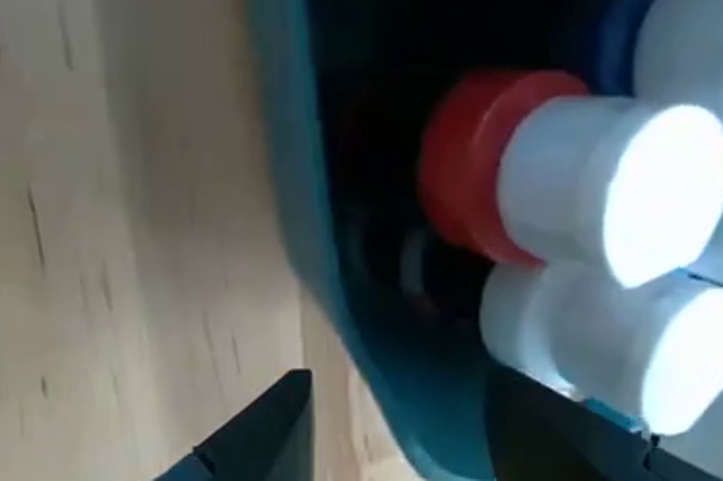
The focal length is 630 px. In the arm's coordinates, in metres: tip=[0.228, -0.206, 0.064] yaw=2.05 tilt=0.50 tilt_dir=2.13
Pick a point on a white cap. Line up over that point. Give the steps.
White cap: at (617, 160)
Where the gripper would land: (256, 271)
Gap right in the image ≈ 0.015 m
Gap up in the image ≈ 0.041 m
Image right, in the arm's axes = (cos(yaw), sin(yaw)) = (cos(2.05), sin(2.05)) = (-0.461, 0.887)
Image up, in the arm's axes = (-sin(yaw), cos(yaw)) = (-0.887, -0.461)
Move = gap right · image right + gap up · image up = 0.015 · (-0.461, 0.887) + 0.041 · (-0.887, -0.461) = (-0.043, -0.006) m
New position = tip + move = (0.228, -0.206) + (-0.043, -0.006) = (0.185, -0.212) m
Length of the move = √((-0.043)² + (-0.006)²) = 0.043 m
Lined up already (within 0.02 m)? 0.043 ≥ 0.02, so no
